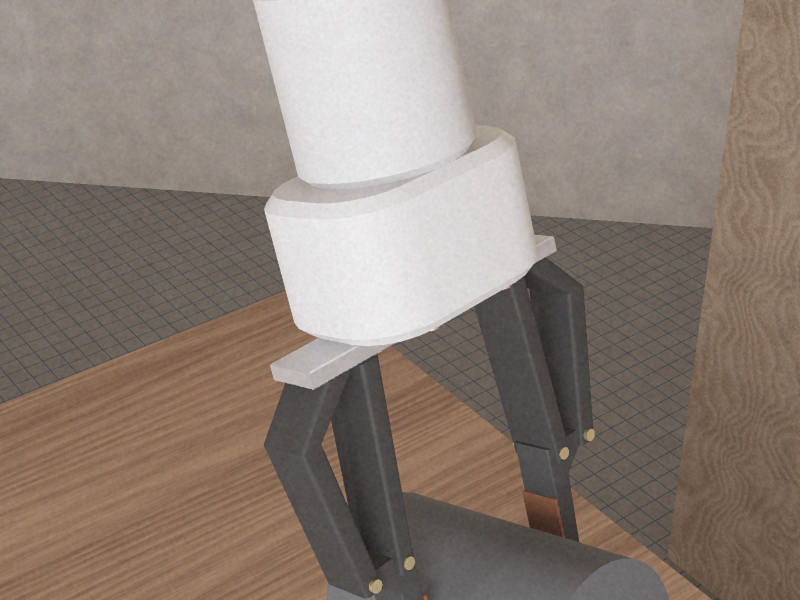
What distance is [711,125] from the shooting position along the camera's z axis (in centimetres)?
282.5

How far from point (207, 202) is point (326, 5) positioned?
105.69 inches

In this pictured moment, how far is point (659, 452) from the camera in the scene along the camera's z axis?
7.732ft

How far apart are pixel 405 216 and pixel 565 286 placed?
4.02 inches

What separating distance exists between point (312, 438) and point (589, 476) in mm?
1926

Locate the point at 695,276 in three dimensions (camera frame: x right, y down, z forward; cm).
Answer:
(58.9, -4.7, 280.2)

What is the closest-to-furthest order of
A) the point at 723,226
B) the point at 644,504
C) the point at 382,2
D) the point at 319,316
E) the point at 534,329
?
1. the point at 382,2
2. the point at 319,316
3. the point at 534,329
4. the point at 723,226
5. the point at 644,504

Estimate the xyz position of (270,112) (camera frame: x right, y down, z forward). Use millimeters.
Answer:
(-272, -394, 2958)

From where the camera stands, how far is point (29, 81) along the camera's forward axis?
3004 millimetres

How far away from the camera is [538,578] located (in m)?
0.46

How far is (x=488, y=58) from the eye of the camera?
2.82 meters

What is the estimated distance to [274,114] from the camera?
9.710 feet

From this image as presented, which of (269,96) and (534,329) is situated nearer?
(534,329)

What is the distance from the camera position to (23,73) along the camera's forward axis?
117.91 inches

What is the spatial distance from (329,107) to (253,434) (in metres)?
0.79

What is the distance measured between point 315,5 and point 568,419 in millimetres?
192

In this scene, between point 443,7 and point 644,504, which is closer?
point 443,7

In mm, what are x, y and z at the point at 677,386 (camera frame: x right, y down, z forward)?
(494, 154, 2506)

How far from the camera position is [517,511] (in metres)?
1.10

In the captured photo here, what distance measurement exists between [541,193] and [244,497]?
1938 mm

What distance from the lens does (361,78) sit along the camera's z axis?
412 millimetres

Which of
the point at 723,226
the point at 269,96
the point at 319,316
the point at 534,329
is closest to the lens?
the point at 319,316

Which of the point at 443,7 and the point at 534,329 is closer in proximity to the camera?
the point at 443,7
